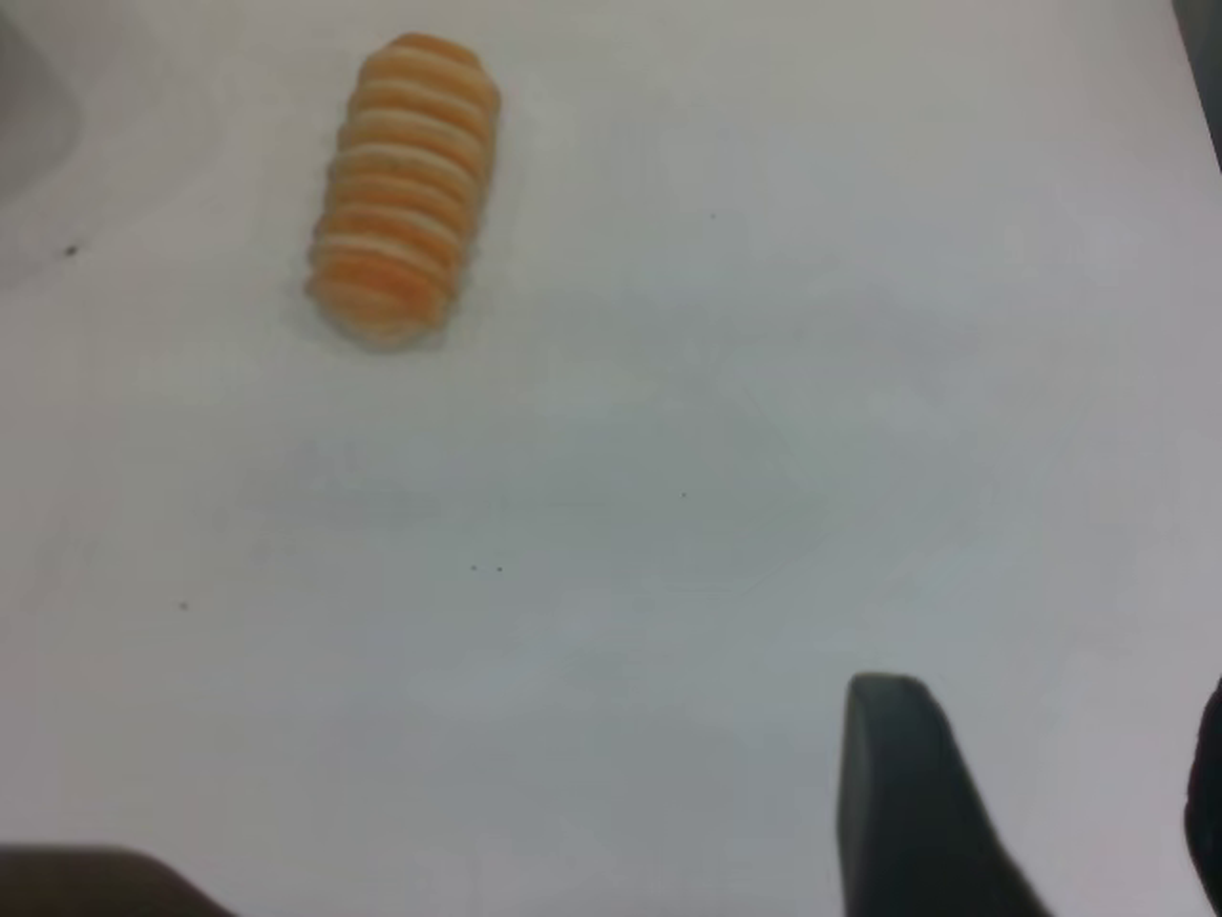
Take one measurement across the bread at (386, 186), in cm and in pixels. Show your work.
Physical span ≈ 6.4 cm
Endpoints: (329, 173), (484, 209)
Apparent span = √((484 − 329)² + (209 − 173)²) = 159 px
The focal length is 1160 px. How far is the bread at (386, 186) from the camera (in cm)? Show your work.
Distance from the camera = focal length × physical span / apparent span = 1160 × 6.4 / 159 = 46.7 cm
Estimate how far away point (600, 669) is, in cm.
42.9
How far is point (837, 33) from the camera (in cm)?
56.8
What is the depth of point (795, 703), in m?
0.427
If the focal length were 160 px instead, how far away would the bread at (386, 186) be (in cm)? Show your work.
Distance from the camera = focal length × physical span / apparent span = 160 × 6.4 / 159 = 6.4 cm
